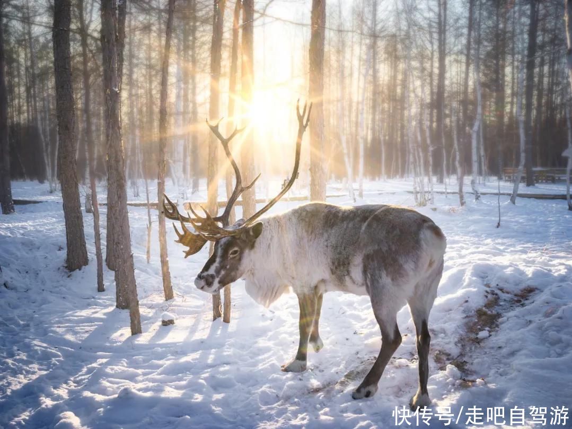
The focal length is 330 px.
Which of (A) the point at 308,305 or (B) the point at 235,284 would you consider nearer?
(A) the point at 308,305

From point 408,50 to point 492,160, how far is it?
83.6ft

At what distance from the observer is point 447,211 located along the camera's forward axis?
1266cm

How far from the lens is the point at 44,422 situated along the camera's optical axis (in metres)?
2.87

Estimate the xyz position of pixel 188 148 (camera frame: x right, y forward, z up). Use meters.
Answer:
(-6.01, 20.19, 4.04)

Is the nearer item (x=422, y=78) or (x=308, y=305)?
(x=308, y=305)

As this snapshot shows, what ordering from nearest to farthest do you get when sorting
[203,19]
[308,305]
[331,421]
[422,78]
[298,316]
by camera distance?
1. [331,421]
2. [308,305]
3. [298,316]
4. [203,19]
5. [422,78]

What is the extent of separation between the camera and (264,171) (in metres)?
20.5

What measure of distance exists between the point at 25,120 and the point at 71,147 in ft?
103

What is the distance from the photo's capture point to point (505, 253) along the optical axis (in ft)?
21.2

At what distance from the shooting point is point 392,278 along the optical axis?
295 centimetres

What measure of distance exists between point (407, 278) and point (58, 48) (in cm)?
810

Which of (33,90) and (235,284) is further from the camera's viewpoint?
(33,90)

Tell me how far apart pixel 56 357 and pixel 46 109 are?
86.3ft

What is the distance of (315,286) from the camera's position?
3.66 metres

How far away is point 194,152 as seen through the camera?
24397mm

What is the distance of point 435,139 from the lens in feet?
122

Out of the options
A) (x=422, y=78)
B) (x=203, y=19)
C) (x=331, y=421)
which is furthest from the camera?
(x=422, y=78)

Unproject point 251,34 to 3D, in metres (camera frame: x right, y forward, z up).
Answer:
(-0.61, 5.81, 3.18)

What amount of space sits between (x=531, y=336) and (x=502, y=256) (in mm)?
2995

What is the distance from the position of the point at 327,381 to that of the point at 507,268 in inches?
140

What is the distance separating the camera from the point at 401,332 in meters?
4.13

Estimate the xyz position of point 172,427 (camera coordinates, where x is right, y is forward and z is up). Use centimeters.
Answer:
(-95, 273, -177)
